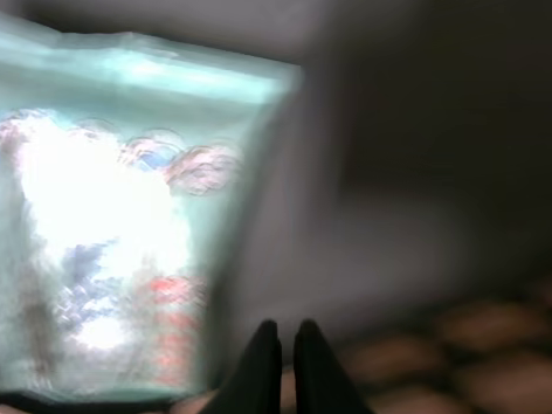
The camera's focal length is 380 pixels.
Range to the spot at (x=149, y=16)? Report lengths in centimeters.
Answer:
From the lens, the spot at (x=149, y=16) is about 11.7 centimeters away.
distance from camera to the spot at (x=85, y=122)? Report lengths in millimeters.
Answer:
Seen from the camera, the spot at (x=85, y=122) lies at a depth of 123 millimeters.
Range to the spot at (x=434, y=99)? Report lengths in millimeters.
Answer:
The z-distance from the camera to the spot at (x=434, y=99) is 128 millimeters.
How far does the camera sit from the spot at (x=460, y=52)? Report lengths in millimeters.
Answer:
The spot at (x=460, y=52) sits 123 millimeters from the camera.
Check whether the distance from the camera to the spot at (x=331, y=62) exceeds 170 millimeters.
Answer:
no
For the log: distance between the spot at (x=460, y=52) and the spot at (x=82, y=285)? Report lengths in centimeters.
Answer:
The spot at (x=460, y=52) and the spot at (x=82, y=285) sit about 15.4 centimeters from each other.
